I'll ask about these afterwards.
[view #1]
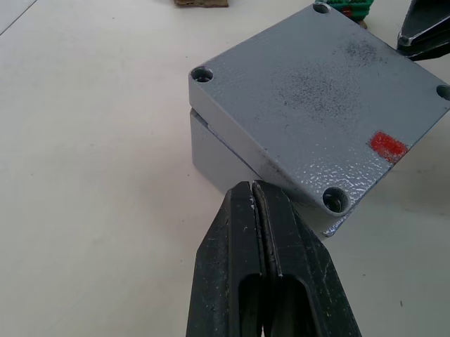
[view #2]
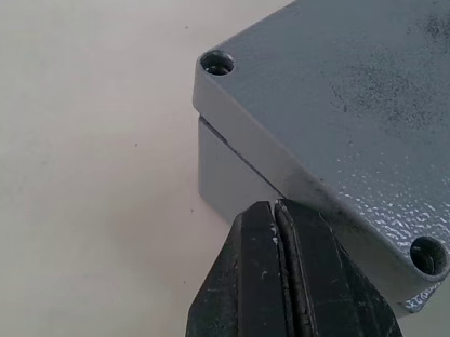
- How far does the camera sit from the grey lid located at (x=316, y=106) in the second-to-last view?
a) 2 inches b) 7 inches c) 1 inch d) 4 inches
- d
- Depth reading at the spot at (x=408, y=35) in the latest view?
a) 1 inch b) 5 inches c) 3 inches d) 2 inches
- b
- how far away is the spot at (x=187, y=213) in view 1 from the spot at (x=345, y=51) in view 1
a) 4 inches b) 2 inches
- a
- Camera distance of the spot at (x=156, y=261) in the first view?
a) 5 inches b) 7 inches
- a
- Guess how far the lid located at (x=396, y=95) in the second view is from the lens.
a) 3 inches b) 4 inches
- b
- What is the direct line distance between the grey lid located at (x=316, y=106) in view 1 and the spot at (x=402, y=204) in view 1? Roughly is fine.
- 4 inches.
